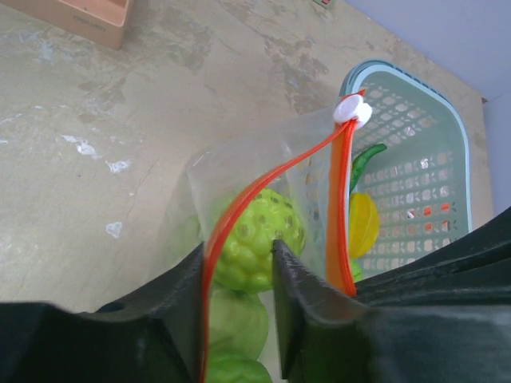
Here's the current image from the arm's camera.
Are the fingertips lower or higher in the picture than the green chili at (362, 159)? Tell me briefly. In the picture, the fingertips appear lower than the green chili at (362, 159).
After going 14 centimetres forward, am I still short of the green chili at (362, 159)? Yes
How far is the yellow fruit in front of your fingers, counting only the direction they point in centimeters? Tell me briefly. About 18.3 centimetres.
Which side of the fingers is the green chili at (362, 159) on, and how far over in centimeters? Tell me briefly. Should be 16.0 centimetres to the right.
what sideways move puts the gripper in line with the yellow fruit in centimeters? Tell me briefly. Best guess: 15.6 centimetres to the right.
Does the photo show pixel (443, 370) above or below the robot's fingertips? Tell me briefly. Pixel (443, 370) appears below the robot's fingertips in the photo.
